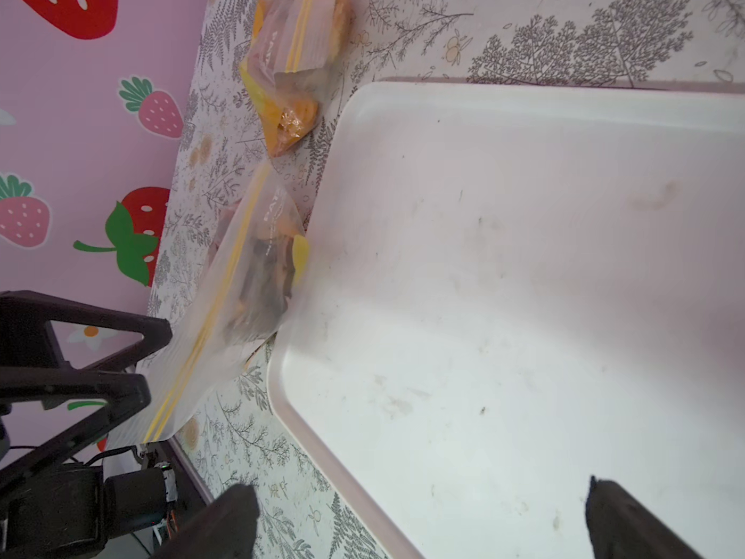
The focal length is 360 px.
Q: Would you be wrong to say the white tray at pixel (624, 285) is in neither the centre nor the right of the picture?
A: Yes
Q: If the white tray at pixel (624, 285) were pushed to the left in the image, would it end up nearer the photo's centre?
A: Yes
